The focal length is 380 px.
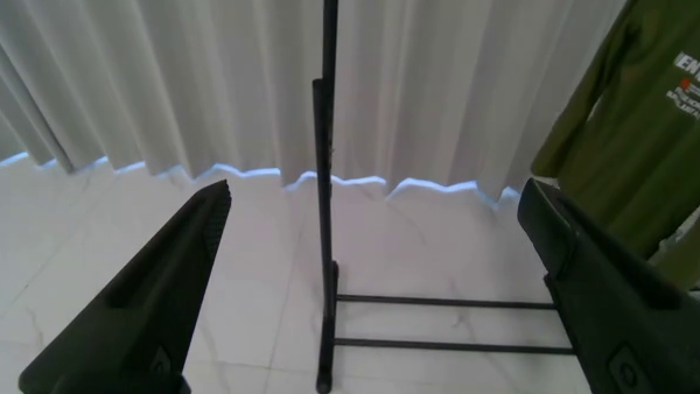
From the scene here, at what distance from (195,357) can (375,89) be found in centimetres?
102.6

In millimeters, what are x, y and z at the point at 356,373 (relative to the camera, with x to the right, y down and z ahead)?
(18, 480, 1014)

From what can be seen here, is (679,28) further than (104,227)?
No

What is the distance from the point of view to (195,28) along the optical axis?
1.229m

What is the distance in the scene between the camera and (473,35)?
46.34 inches

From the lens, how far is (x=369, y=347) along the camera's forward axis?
1.068 m

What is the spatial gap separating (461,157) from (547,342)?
2.362 ft

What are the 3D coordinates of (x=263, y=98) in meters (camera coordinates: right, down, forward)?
(-0.318, -0.361, 1.387)

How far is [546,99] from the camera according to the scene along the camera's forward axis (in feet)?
4.153

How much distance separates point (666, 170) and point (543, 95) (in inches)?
27.26

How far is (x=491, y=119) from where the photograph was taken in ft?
4.533

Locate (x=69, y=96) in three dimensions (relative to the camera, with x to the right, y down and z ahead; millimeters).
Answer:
(-1035, -373, 1368)

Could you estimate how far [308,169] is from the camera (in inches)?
62.89

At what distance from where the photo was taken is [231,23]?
3.925 ft

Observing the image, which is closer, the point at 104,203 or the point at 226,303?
the point at 226,303

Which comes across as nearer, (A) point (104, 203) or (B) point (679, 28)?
(B) point (679, 28)

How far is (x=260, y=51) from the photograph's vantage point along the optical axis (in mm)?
1262

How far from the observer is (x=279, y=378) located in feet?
3.266

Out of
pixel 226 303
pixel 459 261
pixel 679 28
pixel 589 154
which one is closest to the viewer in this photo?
pixel 679 28

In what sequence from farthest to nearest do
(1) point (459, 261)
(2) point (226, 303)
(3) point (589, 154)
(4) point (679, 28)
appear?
(1) point (459, 261) → (2) point (226, 303) → (3) point (589, 154) → (4) point (679, 28)

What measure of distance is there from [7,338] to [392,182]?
4.399ft

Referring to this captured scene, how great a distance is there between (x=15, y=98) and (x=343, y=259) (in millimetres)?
1328

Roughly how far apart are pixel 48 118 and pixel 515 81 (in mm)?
1704
